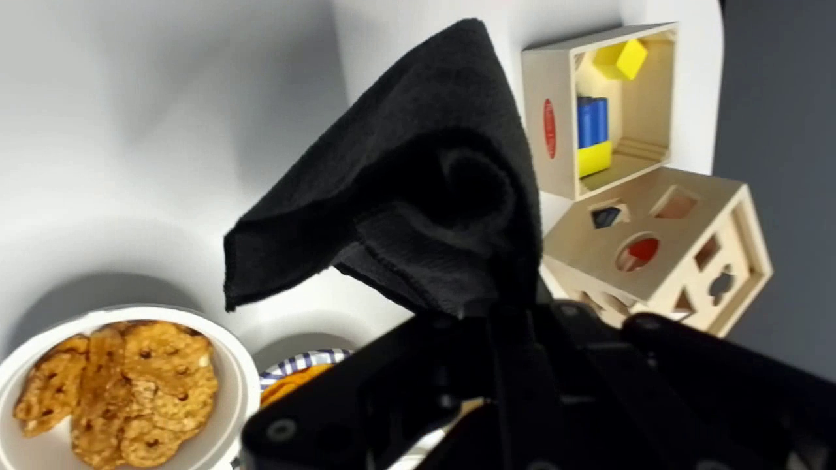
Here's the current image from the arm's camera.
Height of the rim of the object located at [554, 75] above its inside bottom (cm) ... 5.6 cm
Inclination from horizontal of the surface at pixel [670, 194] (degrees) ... 89 deg
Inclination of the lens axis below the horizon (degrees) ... 56 deg
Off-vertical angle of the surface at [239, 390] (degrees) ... 31 deg
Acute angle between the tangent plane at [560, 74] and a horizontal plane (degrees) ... 88 deg
